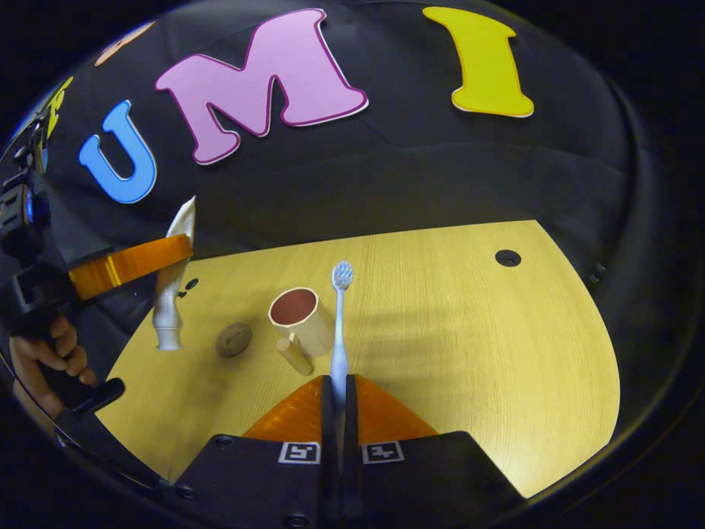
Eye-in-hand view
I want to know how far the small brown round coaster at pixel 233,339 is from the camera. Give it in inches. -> 17 inches
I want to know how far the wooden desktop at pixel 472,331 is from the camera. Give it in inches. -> 13 inches
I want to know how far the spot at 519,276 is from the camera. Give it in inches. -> 15 inches
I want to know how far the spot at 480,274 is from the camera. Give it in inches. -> 16 inches
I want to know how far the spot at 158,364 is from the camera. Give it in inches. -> 16 inches
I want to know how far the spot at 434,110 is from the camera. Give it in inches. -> 13 inches
